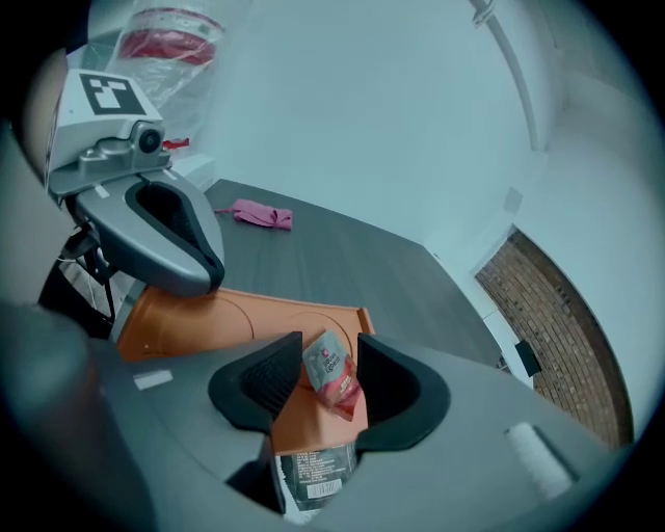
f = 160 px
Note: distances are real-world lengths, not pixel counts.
the spot at [335, 269] distance from the spot at [306, 237]: 12 cm
the spot at [422, 312] vs the spot at [296, 306] nearer: The spot at [296, 306]
depth to the spot at [333, 114]: 41 cm
closest between the spot at [335, 269] and the spot at [378, 277]: The spot at [335, 269]
